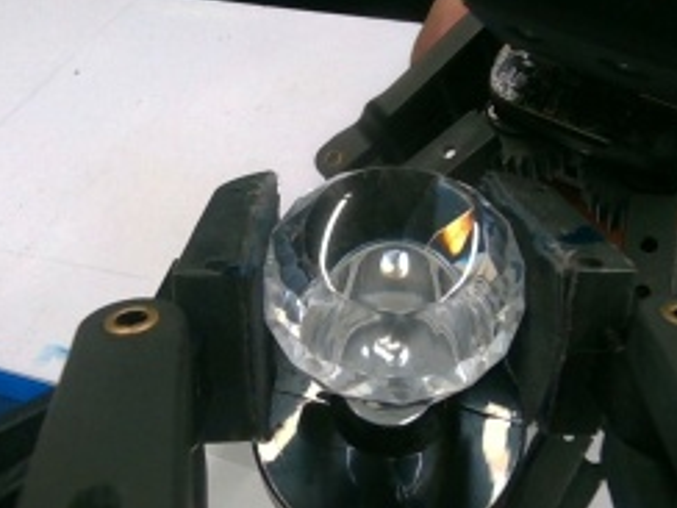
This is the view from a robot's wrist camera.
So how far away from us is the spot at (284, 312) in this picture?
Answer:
3.4in
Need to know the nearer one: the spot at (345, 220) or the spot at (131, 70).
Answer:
the spot at (345, 220)
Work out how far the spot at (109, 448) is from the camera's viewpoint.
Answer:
2.2in
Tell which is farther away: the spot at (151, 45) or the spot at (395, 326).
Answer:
the spot at (151, 45)
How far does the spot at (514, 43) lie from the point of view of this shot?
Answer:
4.7in
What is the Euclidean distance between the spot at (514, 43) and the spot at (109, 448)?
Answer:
4.1in
